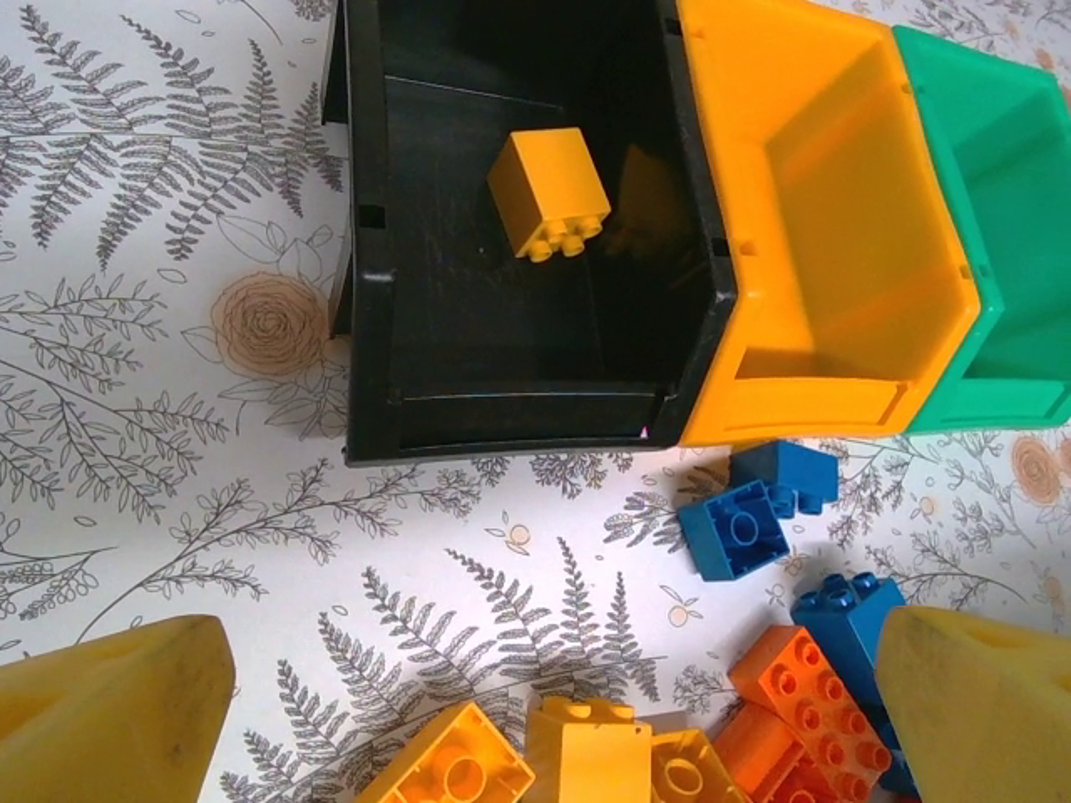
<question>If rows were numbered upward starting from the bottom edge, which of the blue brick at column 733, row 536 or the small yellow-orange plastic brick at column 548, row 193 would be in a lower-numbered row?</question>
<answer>the blue brick</answer>
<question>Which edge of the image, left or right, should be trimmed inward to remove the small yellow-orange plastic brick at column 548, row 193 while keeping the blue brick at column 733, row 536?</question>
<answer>left</answer>
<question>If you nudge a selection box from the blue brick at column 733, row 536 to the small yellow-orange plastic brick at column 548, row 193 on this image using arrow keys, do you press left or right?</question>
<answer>left</answer>
